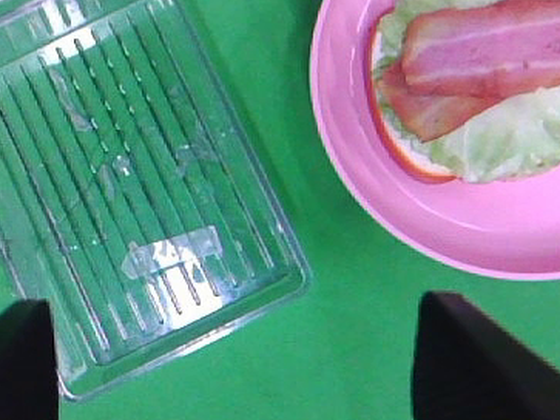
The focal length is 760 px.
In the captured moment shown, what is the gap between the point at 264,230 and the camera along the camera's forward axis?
0.42 m

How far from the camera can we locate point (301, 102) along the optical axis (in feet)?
1.37

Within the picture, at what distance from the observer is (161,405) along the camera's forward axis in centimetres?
41.8

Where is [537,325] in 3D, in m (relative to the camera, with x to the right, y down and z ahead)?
(0.135, 0.060, 0.419)

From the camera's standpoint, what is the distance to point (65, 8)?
1.362 feet

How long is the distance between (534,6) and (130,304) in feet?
0.85

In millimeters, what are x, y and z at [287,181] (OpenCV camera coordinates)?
(4, -16, 418)

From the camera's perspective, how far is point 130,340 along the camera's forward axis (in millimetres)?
417

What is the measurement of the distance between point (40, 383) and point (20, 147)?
1.083 feet

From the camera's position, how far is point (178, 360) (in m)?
0.42

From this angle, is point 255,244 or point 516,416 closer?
point 516,416

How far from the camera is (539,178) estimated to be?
41.5 cm

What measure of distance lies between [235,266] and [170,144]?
7.6 cm

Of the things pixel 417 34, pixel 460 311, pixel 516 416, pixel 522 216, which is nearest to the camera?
pixel 516 416

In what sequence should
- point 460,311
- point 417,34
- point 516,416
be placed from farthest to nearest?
point 417,34
point 460,311
point 516,416

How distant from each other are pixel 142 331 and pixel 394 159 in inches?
6.46

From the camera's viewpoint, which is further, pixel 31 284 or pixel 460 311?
pixel 31 284

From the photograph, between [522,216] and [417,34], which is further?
[522,216]

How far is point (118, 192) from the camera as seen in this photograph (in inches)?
16.38

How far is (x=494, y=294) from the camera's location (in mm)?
419

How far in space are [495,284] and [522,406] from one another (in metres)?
0.34

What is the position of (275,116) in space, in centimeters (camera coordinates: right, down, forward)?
(-0.2, -5.1, 41.7)

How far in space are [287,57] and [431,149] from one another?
0.09 meters
